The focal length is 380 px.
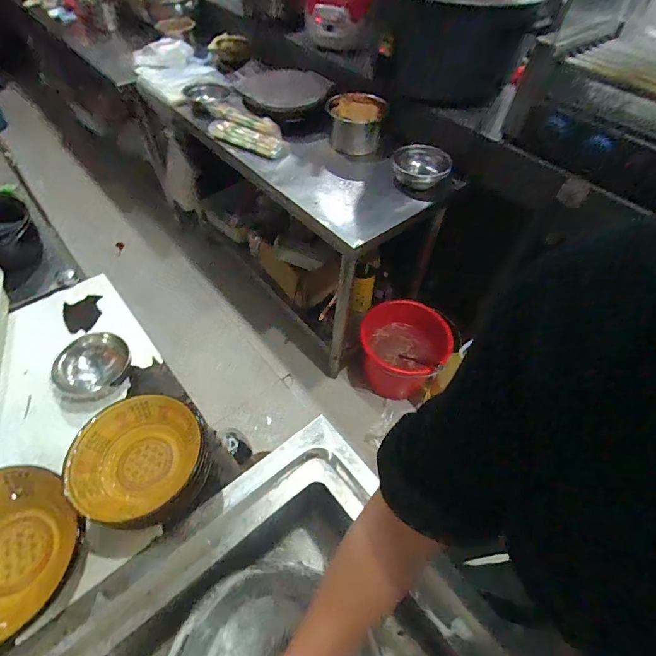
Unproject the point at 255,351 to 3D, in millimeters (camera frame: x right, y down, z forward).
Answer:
(-299, 98, 1578)

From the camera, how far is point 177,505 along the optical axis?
0.545 meters

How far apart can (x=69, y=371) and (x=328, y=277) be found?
0.946 metres

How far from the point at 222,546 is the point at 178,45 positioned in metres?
1.618

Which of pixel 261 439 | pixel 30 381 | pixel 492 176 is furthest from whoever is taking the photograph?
pixel 261 439

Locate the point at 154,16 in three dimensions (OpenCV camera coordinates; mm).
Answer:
(-690, -1238, 1511)

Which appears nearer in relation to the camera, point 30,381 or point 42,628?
point 42,628

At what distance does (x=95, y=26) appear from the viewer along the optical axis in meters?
1.570

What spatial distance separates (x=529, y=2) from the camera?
2.958 ft

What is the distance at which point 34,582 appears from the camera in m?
0.483

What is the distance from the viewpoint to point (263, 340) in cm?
159.7

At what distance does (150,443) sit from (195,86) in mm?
1229

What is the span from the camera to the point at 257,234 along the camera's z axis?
1598mm

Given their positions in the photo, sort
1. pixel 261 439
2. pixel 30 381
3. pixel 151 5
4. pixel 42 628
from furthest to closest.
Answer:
pixel 151 5 → pixel 261 439 → pixel 30 381 → pixel 42 628

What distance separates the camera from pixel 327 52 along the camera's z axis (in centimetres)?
132.6

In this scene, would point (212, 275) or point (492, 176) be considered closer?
point (492, 176)

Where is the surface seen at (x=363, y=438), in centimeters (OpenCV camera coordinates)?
(13.1, 40.8, 140.3)

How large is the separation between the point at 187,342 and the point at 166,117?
86.2cm

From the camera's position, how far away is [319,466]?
1.992 ft

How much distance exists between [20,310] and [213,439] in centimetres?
48.9

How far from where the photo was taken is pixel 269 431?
1.376 meters

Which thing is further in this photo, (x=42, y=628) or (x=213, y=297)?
(x=213, y=297)

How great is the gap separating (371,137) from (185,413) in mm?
942
